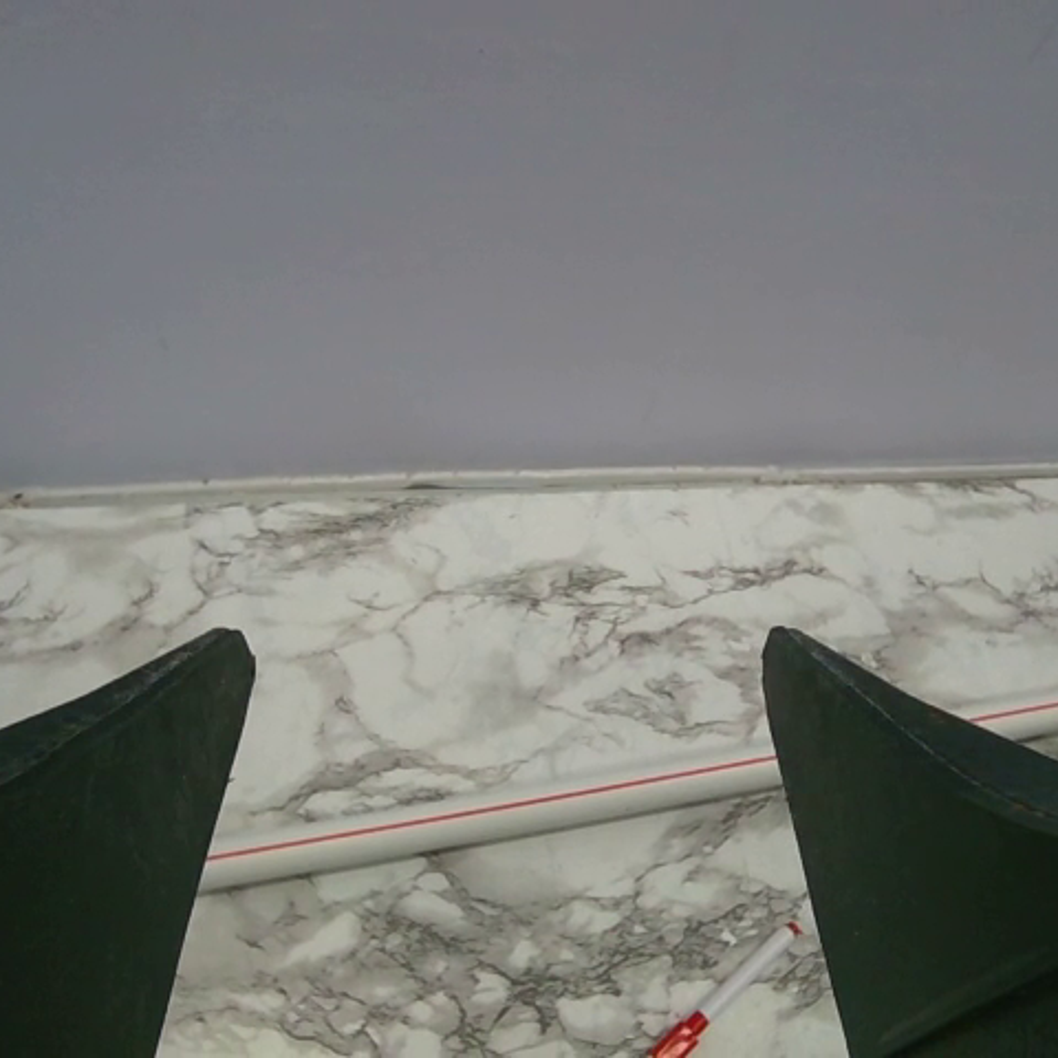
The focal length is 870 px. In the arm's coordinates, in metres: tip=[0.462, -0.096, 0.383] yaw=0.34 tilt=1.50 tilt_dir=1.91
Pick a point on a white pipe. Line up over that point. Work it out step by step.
White pipe: at (486, 816)
Going straight down, the gripper lands at: (473, 986)
Gap right in the image ≈ 0.003 m
Gap up in the image ≈ 0.086 m
Image right, in the arm's axes = (cos(yaw), sin(yaw)) = (cos(0.34), sin(0.34)) = (0.943, 0.333)
Image up, in the arm's axes = (-sin(yaw), cos(yaw)) = (-0.333, 0.943)
Move = gap right × image right + gap up × image up = 0.003 × (0.943, 0.333) + 0.086 × (-0.333, 0.943) = (-0.026, 0.082) m
New position = tip + move = (0.462, -0.096) + (-0.026, 0.082) = (0.436, -0.014) m
Distance to move = √((-0.026)² + 0.082²) = 0.086 m
Lined up to begin with (within 0.02 m)? 0.086 ≥ 0.02, so no
